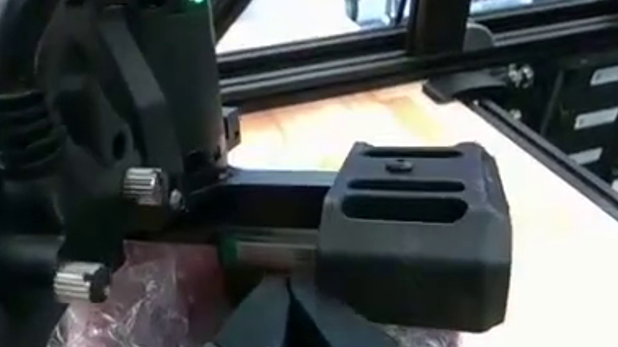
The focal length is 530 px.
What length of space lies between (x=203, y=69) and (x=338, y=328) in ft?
0.24

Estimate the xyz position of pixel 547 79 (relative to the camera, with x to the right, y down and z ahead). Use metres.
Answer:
(0.197, -0.078, 0.476)

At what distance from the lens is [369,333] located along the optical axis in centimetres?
7.9

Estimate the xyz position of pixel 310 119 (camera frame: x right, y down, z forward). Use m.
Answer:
(0.000, -0.037, 0.374)

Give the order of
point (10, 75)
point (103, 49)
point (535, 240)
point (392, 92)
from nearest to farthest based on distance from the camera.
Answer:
point (10, 75) → point (103, 49) → point (535, 240) → point (392, 92)

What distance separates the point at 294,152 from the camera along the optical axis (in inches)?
13.41

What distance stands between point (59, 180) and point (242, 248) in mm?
42

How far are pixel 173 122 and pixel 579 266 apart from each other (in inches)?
8.32

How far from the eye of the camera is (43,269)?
80 mm

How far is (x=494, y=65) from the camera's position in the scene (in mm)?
446

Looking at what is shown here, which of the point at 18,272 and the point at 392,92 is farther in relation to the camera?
the point at 392,92

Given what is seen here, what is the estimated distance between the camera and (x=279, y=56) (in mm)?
419

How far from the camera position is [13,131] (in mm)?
74

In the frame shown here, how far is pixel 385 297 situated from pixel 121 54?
7.1 cm

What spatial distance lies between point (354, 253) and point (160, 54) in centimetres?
6.4

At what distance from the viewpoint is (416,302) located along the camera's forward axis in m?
0.09

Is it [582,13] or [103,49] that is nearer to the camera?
[103,49]

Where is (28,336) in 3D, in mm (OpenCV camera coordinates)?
(-49, 28, 85)

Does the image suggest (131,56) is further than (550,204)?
No

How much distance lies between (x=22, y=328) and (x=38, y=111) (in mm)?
38

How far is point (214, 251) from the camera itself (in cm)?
11.4

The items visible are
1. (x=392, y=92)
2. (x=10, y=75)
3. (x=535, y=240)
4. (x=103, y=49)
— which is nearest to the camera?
(x=10, y=75)

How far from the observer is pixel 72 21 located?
9.6 cm
